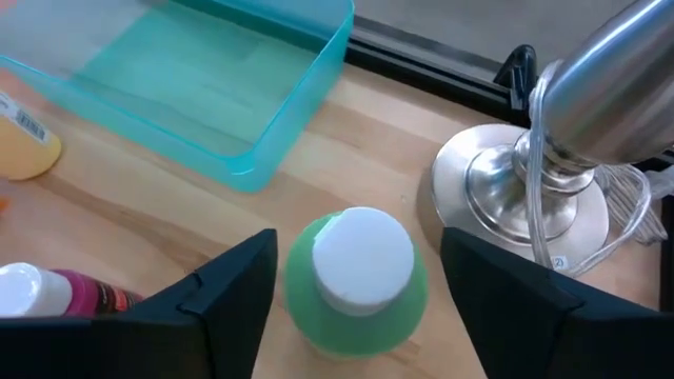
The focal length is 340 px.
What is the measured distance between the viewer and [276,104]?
0.319 meters

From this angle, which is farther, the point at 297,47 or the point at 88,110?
the point at 297,47

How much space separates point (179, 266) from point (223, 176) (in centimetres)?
7.3

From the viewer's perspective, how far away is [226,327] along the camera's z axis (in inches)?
2.59

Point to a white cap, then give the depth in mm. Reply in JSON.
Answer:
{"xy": [360, 276], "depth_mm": 89}

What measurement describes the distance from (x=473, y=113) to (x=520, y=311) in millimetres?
282

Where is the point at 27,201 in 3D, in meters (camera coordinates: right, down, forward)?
(-0.244, 0.012, 0.269)

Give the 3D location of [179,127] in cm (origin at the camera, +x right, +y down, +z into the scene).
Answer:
(-13.9, -5.3, 30.6)

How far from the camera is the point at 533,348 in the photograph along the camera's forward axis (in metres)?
0.067

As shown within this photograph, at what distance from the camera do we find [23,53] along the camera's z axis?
287 millimetres

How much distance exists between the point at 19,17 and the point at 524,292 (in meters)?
0.397

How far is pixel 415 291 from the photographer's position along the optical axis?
0.107 meters

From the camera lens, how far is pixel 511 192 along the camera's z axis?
22.3 centimetres

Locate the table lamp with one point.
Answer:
(527, 199)

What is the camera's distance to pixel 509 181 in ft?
0.739

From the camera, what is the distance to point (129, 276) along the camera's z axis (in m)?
0.243

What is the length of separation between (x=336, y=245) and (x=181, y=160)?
0.224 m

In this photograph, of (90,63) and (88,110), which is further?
(90,63)

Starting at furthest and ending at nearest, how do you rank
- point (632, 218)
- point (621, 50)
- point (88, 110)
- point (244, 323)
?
point (88, 110) → point (632, 218) → point (621, 50) → point (244, 323)

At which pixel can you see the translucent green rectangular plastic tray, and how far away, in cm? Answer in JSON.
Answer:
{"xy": [200, 75], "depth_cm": 33.5}
